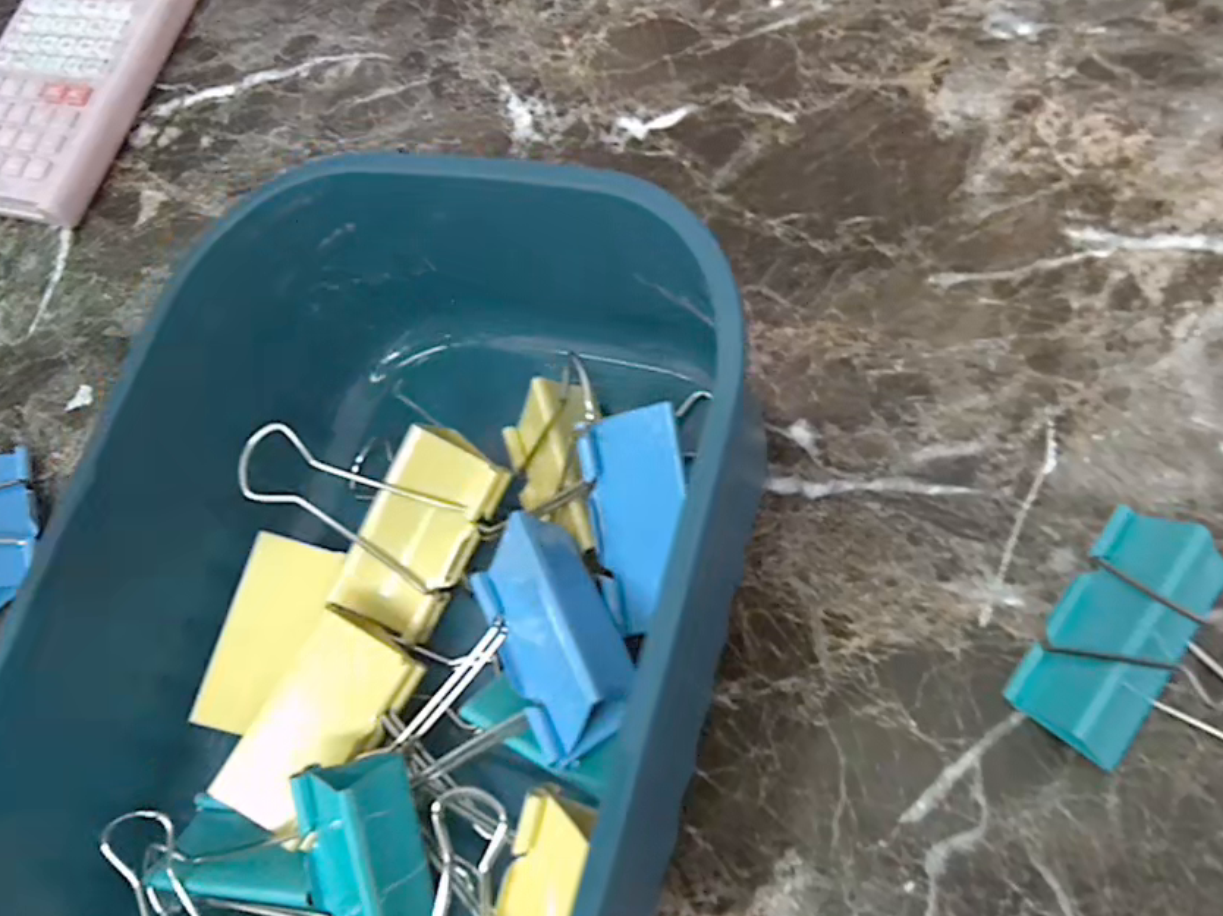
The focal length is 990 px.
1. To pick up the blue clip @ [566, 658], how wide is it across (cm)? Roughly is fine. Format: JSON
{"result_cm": 3}
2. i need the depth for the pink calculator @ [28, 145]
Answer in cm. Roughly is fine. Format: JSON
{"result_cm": 38}
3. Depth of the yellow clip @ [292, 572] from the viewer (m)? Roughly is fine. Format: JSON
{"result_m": 0.27}
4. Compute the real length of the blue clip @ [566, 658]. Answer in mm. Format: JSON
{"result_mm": 54}
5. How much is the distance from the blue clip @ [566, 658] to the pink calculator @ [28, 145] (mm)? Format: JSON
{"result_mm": 322}
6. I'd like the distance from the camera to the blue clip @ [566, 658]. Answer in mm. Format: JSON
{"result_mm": 222}
